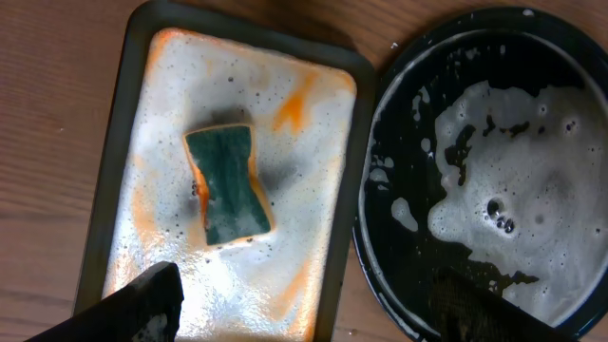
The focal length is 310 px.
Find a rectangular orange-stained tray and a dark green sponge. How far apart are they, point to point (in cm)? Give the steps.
Rectangular orange-stained tray: pixel (142, 123), depth ≈ 24.3 cm
Dark green sponge: pixel (226, 185), depth ≈ 23.5 cm
Difference across the image ≈ 8.4 cm
Depth difference = 24.3 − 23.5 = 0.8 cm
Distance = √(difference across the image² + depth difference²) = √(8.4² + 0.8²) = 8.4 cm
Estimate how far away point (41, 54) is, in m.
0.231
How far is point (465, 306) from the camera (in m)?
0.077
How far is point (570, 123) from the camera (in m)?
0.336
